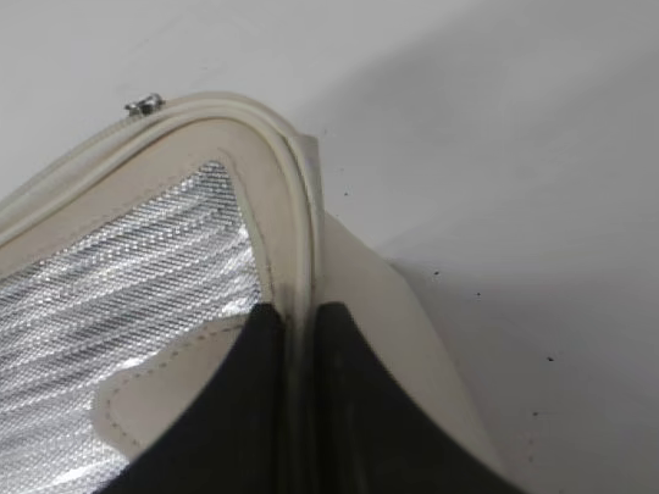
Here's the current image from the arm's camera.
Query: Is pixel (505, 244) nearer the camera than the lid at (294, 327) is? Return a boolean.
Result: false
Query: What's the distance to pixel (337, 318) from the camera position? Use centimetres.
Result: It's 11.0 cm away.
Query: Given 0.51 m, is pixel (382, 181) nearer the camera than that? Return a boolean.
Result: true
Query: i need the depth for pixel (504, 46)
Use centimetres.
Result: Close to 23.0 cm.
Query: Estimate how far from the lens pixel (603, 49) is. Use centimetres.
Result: Around 21.4 cm.
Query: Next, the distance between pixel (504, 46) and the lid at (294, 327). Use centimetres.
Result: Somewhere around 16.5 cm.
